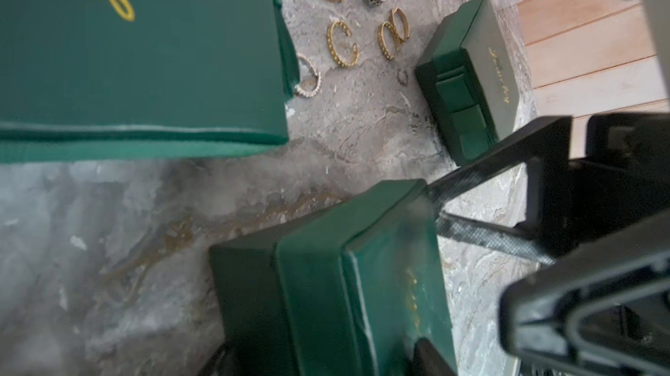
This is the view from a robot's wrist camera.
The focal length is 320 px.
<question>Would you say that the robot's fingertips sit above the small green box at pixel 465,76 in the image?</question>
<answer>no</answer>
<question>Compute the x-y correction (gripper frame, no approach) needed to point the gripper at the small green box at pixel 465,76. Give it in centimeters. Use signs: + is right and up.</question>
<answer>(8.2, 5.1)</answer>
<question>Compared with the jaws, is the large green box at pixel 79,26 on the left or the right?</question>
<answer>left</answer>
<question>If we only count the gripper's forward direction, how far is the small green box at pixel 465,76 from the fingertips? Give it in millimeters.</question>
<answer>128</answer>
